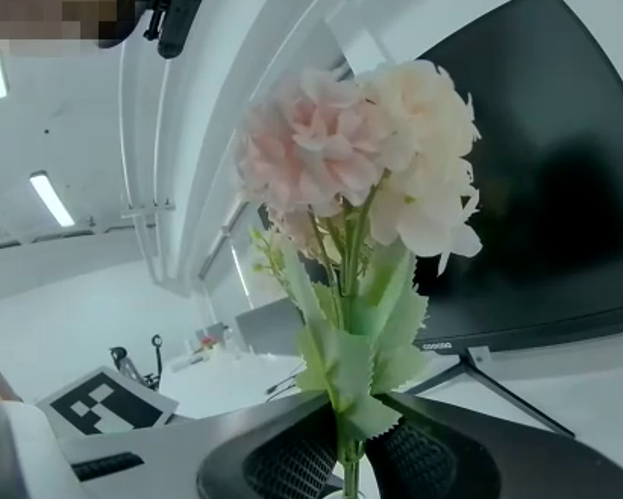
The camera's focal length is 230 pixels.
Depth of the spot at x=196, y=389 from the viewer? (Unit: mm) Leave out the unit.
942
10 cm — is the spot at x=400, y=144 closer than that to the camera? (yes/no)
yes
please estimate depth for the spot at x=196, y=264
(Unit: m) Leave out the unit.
3.042
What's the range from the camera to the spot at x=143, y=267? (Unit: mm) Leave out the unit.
3472
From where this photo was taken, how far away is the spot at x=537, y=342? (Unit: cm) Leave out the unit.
24.9
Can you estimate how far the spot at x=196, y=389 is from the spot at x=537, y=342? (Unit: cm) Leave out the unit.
126.6
